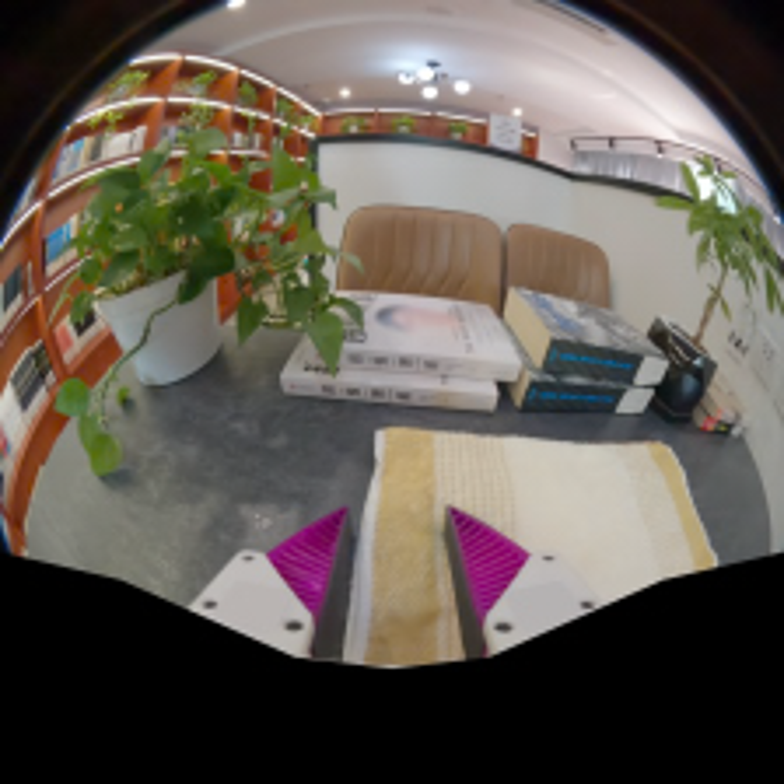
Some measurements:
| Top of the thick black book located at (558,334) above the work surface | 8.6 cm |
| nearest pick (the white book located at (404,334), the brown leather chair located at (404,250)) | the white book |
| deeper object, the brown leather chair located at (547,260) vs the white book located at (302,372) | the brown leather chair |
